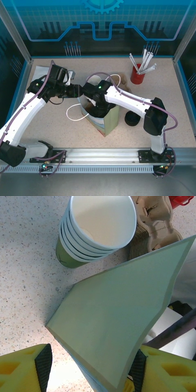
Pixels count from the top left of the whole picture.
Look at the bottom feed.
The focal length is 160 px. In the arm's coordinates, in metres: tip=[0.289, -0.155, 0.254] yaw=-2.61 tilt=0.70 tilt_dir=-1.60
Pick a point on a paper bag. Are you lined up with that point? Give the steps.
Paper bag: pixel (113, 318)
Spot straight below the gripper: (41, 322)
Gap right in the picture: about 0.024 m
Gap up in the picture: about 0.019 m
Picture right, in the arm's axes = (cos(yaw), sin(yaw)) = (cos(-2.61), sin(-2.61)) = (-0.862, -0.507)
Picture up, in the arm's axes = (-sin(yaw), cos(yaw)) = (0.507, -0.862)
Move = gap right * picture right + gap up * picture up = 0.024 * (-0.862, -0.507) + 0.019 * (0.507, -0.862) = (-0.011, -0.029) m
Goal = tip + move = (0.289, -0.155) + (-0.011, -0.029) = (0.278, -0.184) m
Length of the move = sqrt((-0.011)^2 + (-0.029)^2) = 0.031 m
Lined up (within 0.02 m)? 0.031 >= 0.02, so no
